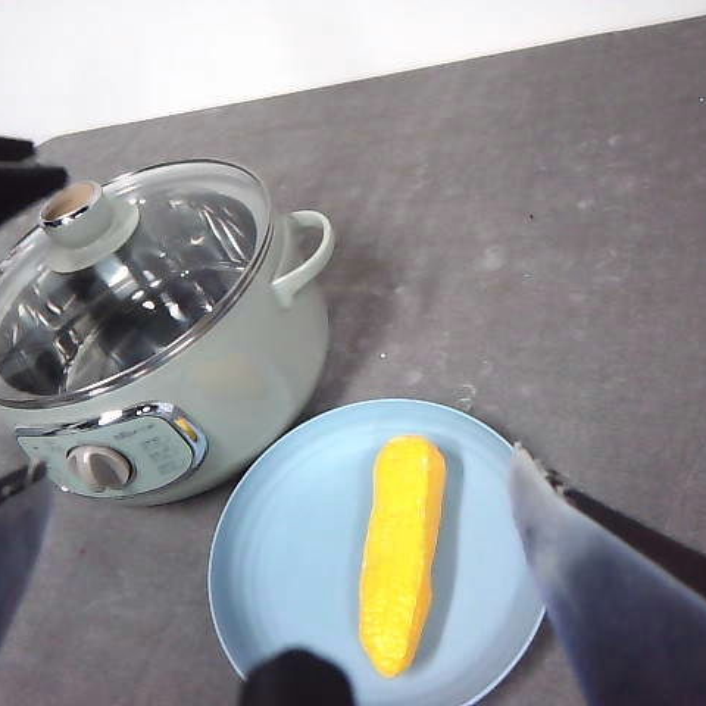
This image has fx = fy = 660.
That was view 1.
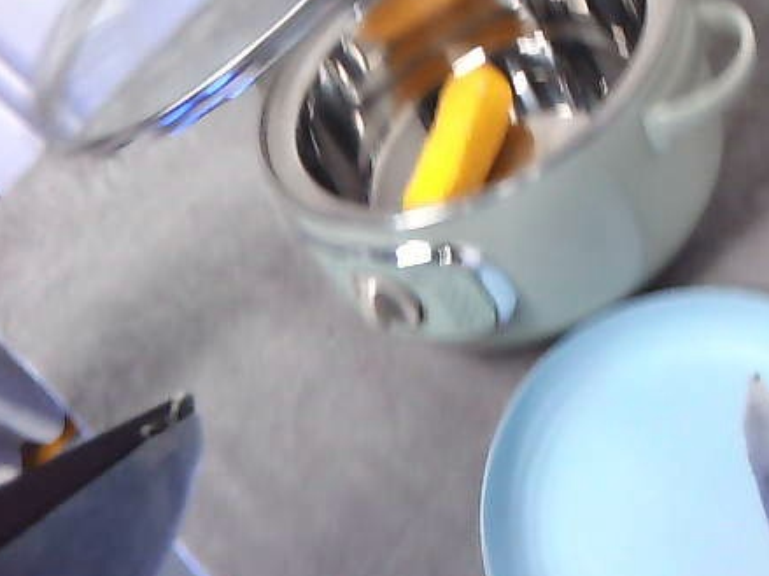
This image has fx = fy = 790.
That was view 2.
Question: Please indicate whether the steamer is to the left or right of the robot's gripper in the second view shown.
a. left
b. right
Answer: b

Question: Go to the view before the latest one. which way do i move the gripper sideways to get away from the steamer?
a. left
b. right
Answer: b

